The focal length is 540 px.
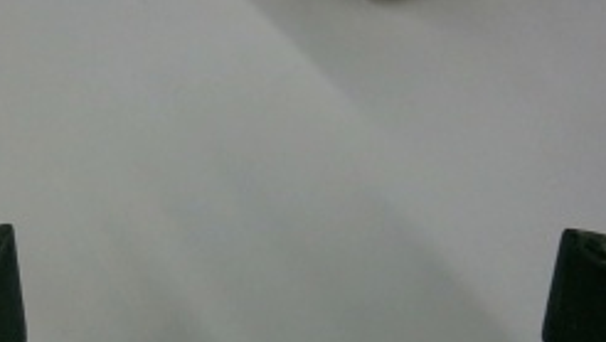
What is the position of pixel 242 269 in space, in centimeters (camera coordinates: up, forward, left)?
(-3.5, 18.5, 2.1)

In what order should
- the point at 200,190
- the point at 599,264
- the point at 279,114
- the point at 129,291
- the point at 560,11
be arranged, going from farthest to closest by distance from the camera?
the point at 560,11
the point at 279,114
the point at 200,190
the point at 129,291
the point at 599,264

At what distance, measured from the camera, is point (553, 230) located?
21.1 centimetres

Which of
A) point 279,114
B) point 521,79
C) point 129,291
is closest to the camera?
point 129,291

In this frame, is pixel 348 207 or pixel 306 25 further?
pixel 306 25

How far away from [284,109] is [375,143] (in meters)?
0.04

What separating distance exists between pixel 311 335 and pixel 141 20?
6.39 inches

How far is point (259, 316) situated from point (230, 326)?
10 millimetres

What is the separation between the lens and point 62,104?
214 millimetres

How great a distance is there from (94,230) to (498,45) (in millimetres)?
198

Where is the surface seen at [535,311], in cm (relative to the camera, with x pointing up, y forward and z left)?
(-4.9, 19.2, -7.9)

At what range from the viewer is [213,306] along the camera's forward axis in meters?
0.18

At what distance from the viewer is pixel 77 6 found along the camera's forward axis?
0.807ft

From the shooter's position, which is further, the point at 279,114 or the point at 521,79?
the point at 521,79

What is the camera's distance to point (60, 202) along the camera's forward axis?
189 millimetres

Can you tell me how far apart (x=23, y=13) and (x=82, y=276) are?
0.14 metres

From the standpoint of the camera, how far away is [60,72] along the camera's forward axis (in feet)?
0.73

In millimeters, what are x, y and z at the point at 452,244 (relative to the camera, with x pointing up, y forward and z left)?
(-27, 202, -53)

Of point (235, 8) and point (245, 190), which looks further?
point (235, 8)

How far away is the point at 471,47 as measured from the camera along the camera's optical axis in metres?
0.26

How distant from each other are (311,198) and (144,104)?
8.0cm

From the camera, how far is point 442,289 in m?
0.19

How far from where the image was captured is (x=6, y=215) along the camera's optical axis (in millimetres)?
183
